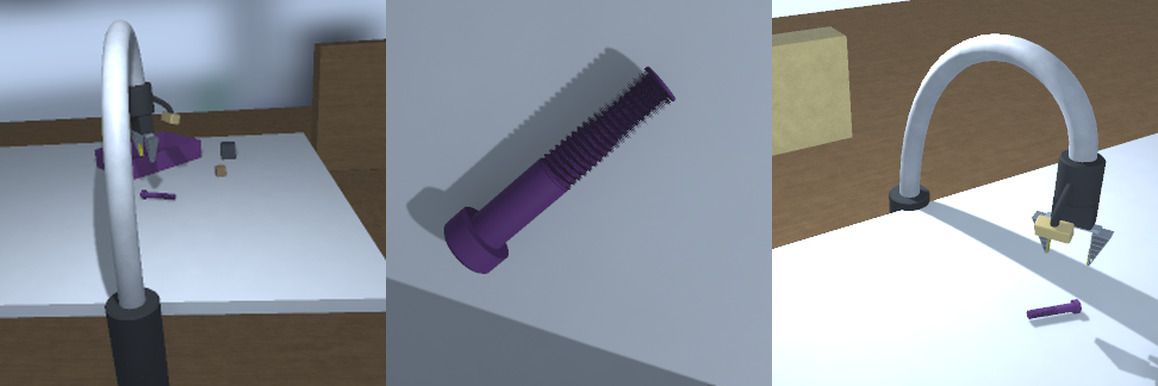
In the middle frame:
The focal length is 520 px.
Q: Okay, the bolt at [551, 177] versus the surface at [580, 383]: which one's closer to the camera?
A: The bolt at [551, 177]
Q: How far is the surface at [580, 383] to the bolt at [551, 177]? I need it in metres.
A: About 0.103 metres
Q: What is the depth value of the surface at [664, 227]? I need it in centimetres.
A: About 21.0 centimetres
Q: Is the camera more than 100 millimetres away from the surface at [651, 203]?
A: Yes
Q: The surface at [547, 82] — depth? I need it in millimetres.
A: About 192 millimetres
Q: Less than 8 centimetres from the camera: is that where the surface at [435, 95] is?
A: No
